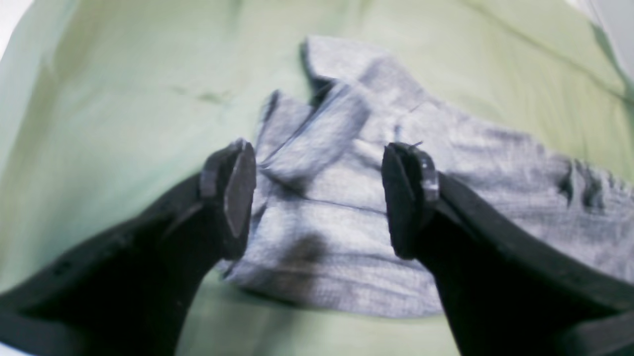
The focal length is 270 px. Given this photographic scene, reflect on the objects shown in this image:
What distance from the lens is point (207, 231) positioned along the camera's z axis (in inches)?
3.09

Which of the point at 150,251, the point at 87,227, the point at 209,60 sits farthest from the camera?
the point at 209,60

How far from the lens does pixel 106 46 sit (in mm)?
192

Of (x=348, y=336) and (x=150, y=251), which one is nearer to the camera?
(x=150, y=251)

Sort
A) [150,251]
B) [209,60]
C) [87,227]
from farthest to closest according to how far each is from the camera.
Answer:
[209,60] > [87,227] > [150,251]

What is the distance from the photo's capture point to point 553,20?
1.516 ft

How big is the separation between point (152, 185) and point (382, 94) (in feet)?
0.676

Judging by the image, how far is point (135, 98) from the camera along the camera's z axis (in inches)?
7.36

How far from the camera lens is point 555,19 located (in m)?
0.465

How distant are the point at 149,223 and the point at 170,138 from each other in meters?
0.144

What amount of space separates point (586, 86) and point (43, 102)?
682 mm

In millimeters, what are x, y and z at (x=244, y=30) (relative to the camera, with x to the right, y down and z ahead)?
(-67, -131, 233)

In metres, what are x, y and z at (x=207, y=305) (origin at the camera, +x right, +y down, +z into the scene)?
(-0.070, 0.077, 0.164)

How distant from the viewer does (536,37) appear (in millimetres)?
419

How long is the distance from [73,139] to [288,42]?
0.178m

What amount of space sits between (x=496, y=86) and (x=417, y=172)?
1.118 feet

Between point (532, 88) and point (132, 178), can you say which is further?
point (532, 88)

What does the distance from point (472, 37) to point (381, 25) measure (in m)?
0.145

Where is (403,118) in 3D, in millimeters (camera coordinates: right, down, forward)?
(79, -60, 261)

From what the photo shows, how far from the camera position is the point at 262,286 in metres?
0.176

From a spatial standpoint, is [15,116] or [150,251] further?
[15,116]

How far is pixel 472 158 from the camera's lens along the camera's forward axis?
0.277 meters

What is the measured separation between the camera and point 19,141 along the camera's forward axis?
15.8 centimetres
